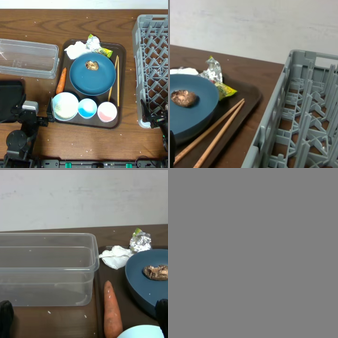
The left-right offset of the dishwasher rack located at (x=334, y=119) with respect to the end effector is 4.7 in to the right.
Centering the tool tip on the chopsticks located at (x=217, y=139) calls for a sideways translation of 3.3 in to the left.
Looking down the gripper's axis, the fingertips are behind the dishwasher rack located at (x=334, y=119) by 6.6 in.
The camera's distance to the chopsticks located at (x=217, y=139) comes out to 11.7 in.
